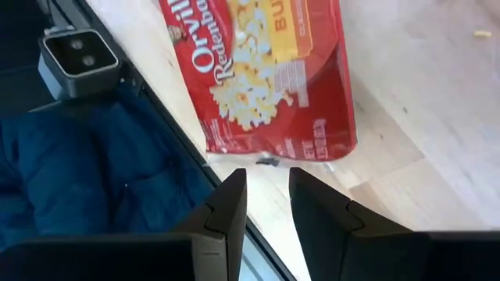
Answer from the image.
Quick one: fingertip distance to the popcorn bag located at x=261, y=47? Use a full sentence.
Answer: The gap from the gripper tips to the popcorn bag located at x=261, y=47 is around 6.1 centimetres.
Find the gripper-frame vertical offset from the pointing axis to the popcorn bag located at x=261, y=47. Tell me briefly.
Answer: You'd move 5.4 centimetres up.
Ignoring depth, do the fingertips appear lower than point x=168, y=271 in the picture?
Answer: No.
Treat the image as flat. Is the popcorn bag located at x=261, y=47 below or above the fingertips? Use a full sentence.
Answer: In the image, the popcorn bag located at x=261, y=47 is above the fingertips.
